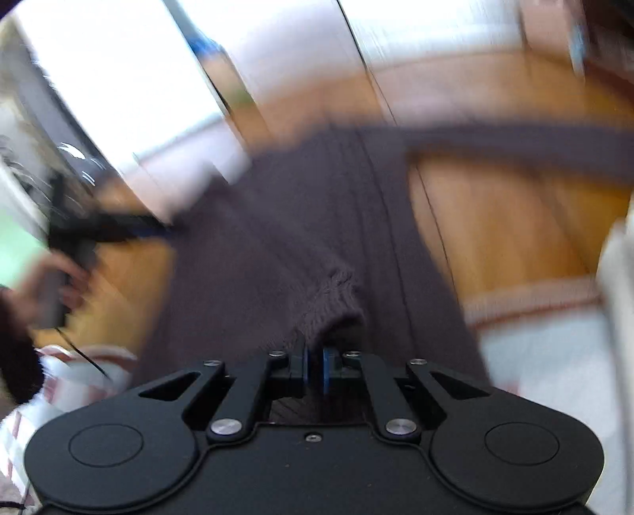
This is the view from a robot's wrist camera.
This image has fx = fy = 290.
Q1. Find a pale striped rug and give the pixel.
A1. x=535, y=337

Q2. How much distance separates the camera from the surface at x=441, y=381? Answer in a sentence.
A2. The depth is 3.2 inches.

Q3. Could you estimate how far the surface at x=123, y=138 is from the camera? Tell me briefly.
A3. About 46.4 inches from the camera.

